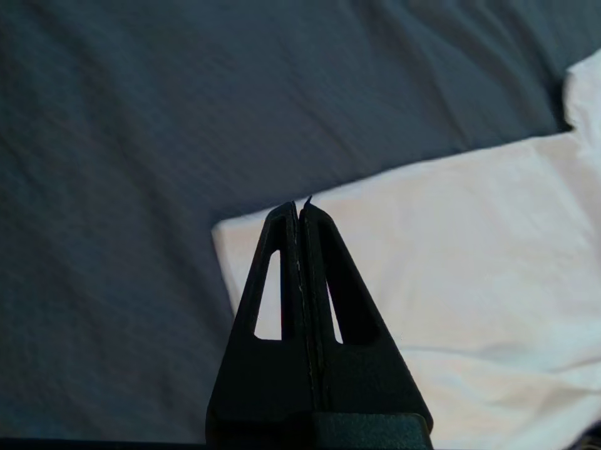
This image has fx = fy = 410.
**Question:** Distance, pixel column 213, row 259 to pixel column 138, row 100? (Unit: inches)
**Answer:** 3.6

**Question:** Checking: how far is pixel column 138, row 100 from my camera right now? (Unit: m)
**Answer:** 0.202

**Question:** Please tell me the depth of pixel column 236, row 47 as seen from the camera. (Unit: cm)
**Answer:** 23.2

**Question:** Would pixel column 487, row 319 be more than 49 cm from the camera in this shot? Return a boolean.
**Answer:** False

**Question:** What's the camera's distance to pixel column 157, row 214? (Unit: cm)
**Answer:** 20.7

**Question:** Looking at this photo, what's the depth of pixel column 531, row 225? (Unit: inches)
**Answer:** 15.2

